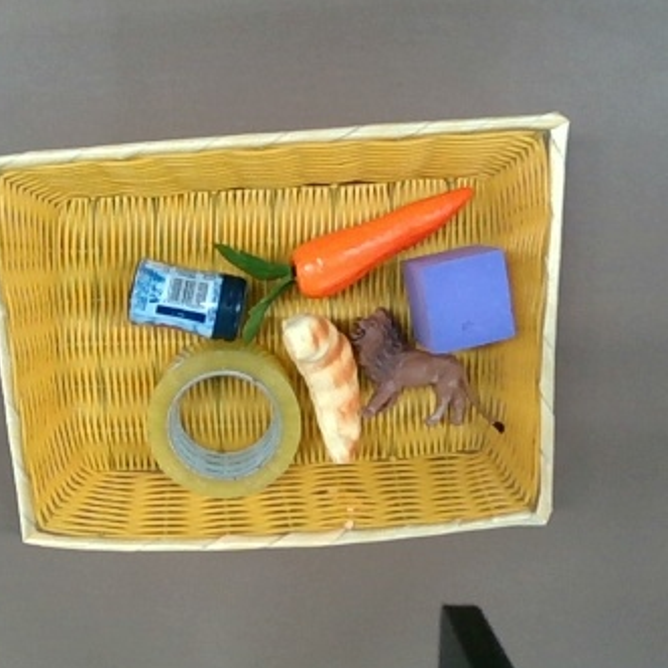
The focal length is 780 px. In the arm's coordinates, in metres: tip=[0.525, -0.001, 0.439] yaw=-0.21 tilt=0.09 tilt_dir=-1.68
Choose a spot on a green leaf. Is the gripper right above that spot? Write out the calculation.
Green leaf: at (261, 269)
Going straight down, the gripper lands at: (242, 307)
Offset right in the picture ≈ 0.014 m
Offset up in the picture ≈ 0.025 m
Picture right, in the arm's axes = (cos(yaw), sin(yaw)) = (cos(-0.21), sin(-0.21)) = (0.978, -0.208)
Picture up, in the arm's axes = (-sin(yaw), cos(yaw)) = (0.208, 0.978)
Move = offset right × picture right + offset up × picture up = 0.014 × (0.978, -0.208) + 0.025 × (0.208, 0.978) = (0.019, 0.022) m
Goal = tip + move = (0.525, -0.001) + (0.019, 0.022) = (0.544, 0.021) m
Distance to move = √(0.019² + 0.022²) = 0.029 m
Lined up (within 0.02 m)? 0.029 ≥ 0.02, so no
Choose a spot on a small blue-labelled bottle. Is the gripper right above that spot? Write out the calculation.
Small blue-labelled bottle: at (204, 303)
Going straight down, the gripper lands at: (242, 307)
Offset right in the picture ≈ -0.026 m
Offset up in the picture ≈ 0.005 m
Picture right, in the arm's axes = (cos(yaw), sin(yaw)) = (cos(-0.21), sin(-0.21)) = (0.978, -0.208)
Picture up, in the arm's axes = (-sin(yaw), cos(yaw)) = (0.208, 0.978)
Move = offset right × picture right + offset up × picture up = -0.026 × (0.978, -0.208) + 0.005 × (0.208, 0.978) = (-0.024, 0.010) m
Goal = tip + move = (0.525, -0.001) + (-0.024, 0.010) = (0.501, 0.009) m
Distance to move = √((-0.024)² + 0.010²) = 0.026 m
Lined up (within 0.02 m)? 0.026 ≥ 0.02, so no
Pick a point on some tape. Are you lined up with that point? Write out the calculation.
Tape: at (208, 471)
Going straight down, the gripper lands at: (242, 307)
Offset right in the picture ≈ -0.027 m
Offset up in the picture ≈ -0.122 m
Picture right, in the arm's axes = (cos(yaw), sin(yaw)) = (cos(-0.21), sin(-0.21)) = (0.978, -0.208)
Picture up, in the arm's axes = (-sin(yaw), cos(yaw)) = (0.208, 0.978)
Move = offset right × picture right + offset up × picture up = -0.027 × (0.978, -0.208) + (-0.122) × (0.208, 0.978) = (-0.052, -0.114) m
Goal = tip + move = (0.525, -0.001) + (-0.052, -0.114) = (0.473, -0.115) m
Distance to move = √((-0.052)² + (-0.114)²) = 0.125 m
Lined up (within 0.02 m)? 0.125 ≥ 0.02, so no
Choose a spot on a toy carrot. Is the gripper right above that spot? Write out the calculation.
Toy carrot: at (329, 263)
Going straight down, the gripper lands at: (242, 307)
Offset right in the picture ≈ 0.062 m
Offset up in the picture ≈ 0.031 m
Picture right, in the arm's axes = (cos(yaw), sin(yaw)) = (cos(-0.21), sin(-0.21)) = (0.978, -0.208)
Picture up, in the arm's axes = (-sin(yaw), cos(yaw)) = (0.208, 0.978)
Move = offset right × picture right + offset up × picture up = 0.062 × (0.978, -0.208) + 0.031 × (0.208, 0.978) = (0.067, 0.017) m
Goal = tip + move = (0.525, -0.001) + (0.067, 0.017) = (0.592, 0.016) m
Distance to move = √(0.067² + 0.017²) = 0.069 m
Lined up (within 0.02 m)? 0.069 ≥ 0.02, so no
